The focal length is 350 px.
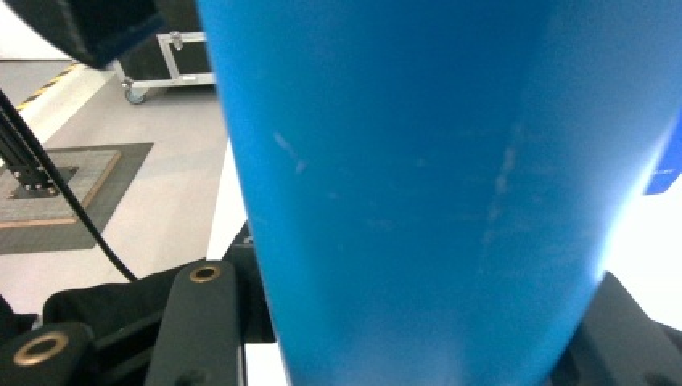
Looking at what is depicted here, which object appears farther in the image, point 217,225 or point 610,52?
point 217,225

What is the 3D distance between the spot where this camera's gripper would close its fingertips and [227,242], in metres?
0.19

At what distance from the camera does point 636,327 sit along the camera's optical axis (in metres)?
0.06

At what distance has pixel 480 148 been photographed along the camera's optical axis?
37 millimetres

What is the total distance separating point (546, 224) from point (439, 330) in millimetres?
23

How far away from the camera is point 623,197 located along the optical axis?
4.4 cm

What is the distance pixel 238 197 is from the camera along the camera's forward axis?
12.27 inches

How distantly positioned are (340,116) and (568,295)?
4.5 cm

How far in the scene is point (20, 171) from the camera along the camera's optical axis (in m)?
1.28

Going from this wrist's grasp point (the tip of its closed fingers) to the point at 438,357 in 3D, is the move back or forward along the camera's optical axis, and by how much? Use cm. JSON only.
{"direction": "back", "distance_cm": 5.5}

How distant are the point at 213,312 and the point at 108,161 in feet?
5.68

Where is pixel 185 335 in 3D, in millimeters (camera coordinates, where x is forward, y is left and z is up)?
(60, 27, -25)

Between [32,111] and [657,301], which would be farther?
[32,111]

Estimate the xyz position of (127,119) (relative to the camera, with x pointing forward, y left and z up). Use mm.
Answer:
(1770, 1083, 371)

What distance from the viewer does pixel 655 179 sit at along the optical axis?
0.920ft

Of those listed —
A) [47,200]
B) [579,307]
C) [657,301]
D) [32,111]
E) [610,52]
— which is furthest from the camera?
[32,111]

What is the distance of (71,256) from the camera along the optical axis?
43.25 inches

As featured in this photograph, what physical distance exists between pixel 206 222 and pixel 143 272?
0.809ft

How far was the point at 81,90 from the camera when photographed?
2.05 m

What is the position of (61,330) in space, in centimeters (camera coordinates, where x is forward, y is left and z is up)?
(6.0, 4.9, -2.4)

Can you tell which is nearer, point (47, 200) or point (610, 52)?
point (610, 52)

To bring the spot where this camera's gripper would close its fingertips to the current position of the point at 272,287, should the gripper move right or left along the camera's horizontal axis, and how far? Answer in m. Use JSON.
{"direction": "left", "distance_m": 0.020}

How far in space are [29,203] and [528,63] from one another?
67.22 inches

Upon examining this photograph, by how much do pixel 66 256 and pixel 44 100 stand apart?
1.39 meters

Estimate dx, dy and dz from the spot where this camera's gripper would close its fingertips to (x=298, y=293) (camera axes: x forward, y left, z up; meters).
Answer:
(-0.058, 0.015, -0.009)

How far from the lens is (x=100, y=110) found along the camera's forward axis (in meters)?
1.86

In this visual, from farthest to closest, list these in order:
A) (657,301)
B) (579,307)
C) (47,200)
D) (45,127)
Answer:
(45,127), (47,200), (657,301), (579,307)
